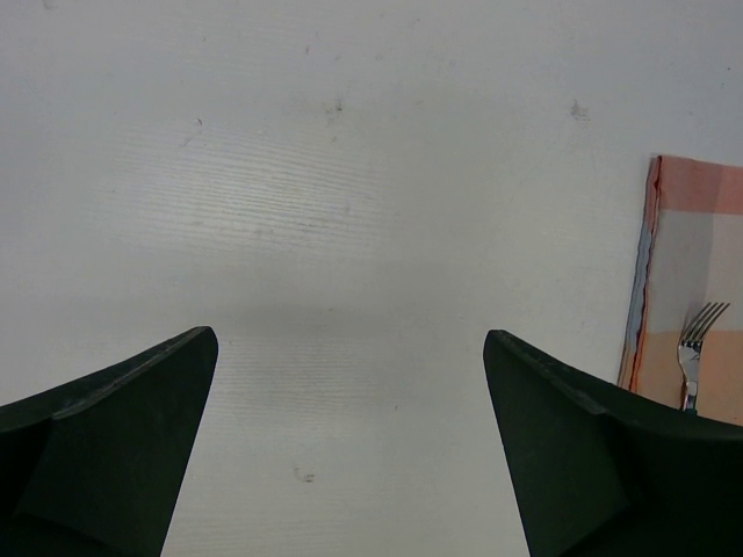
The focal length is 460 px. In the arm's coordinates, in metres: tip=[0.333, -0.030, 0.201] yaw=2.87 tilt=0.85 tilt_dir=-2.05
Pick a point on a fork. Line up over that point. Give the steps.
Fork: pixel (698, 327)
Spot straight below the gripper: (300, 296)
Error right in the image ≈ 0.346 m
Error up in the image ≈ -0.032 m
Image right, in the arm's axes = (cos(yaw), sin(yaw)) = (cos(2.87), sin(2.87)) = (-0.963, 0.268)
Image up, in the arm's axes = (-sin(yaw), cos(yaw)) = (-0.268, -0.963)
Move = error right × image right + error up × image up = 0.346 × (-0.963, 0.268) + (-0.032) × (-0.268, -0.963) = (-0.325, 0.124) m
Goal = tip + move = (0.333, -0.030) + (-0.325, 0.124) = (0.008, 0.094) m
Length of the move = √((-0.325)² + 0.124²) = 0.348 m
Lined up before moving (within 0.02 m)? 0.348 ≥ 0.02, so no
